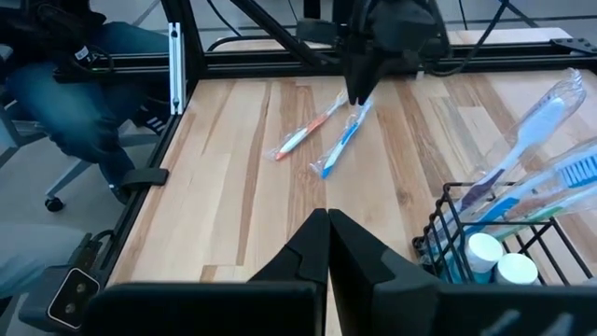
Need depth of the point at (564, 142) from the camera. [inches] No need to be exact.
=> 17 inches
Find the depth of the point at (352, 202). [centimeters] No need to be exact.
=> 37 centimeters
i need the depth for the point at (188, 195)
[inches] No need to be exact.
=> 15 inches
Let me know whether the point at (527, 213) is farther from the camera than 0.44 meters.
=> No
